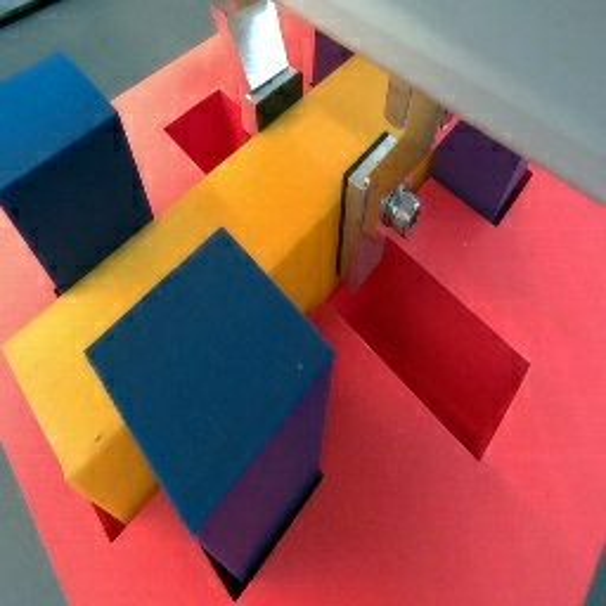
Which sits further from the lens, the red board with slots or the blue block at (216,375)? red board with slots
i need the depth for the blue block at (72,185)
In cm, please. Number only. 8.9
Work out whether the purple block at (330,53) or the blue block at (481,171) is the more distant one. purple block
